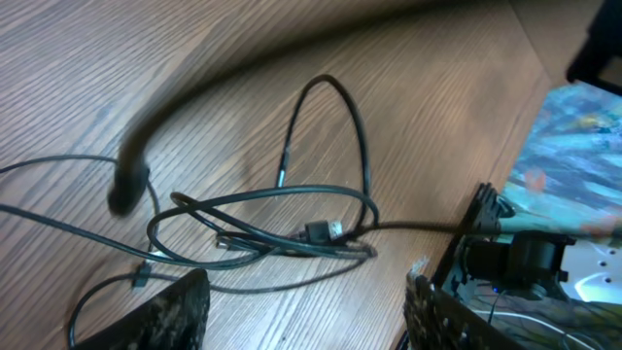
Pixel (x=136, y=48) is at a depth of 33 cm.
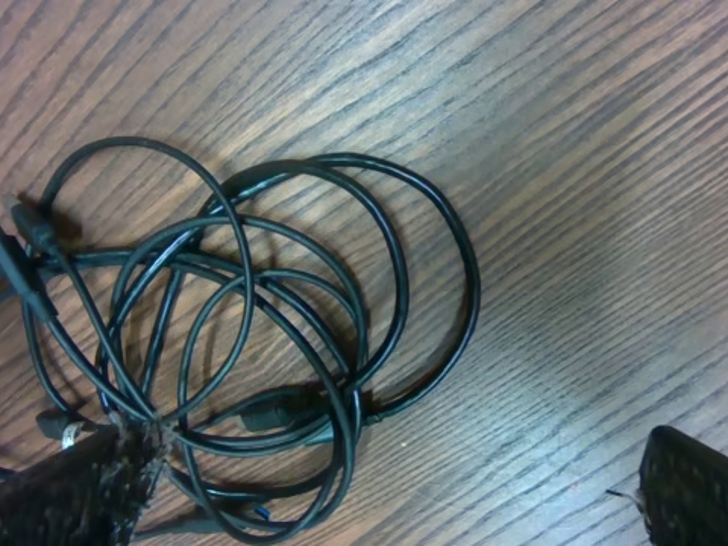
Pixel (x=28, y=302) is at a depth of 21 cm.
